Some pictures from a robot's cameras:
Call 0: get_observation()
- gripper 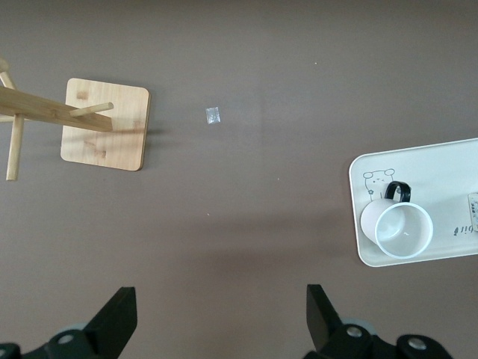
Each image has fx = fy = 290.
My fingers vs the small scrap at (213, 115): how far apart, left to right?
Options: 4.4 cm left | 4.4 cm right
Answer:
4.4 cm left
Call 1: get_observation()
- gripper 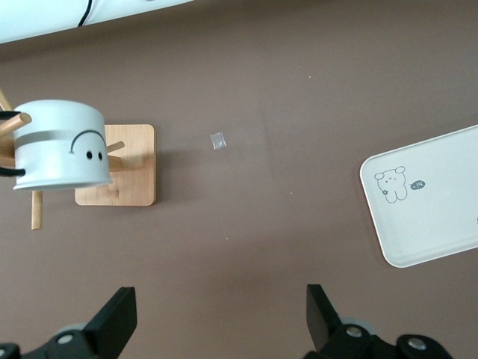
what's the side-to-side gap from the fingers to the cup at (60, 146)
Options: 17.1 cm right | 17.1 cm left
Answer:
17.1 cm left
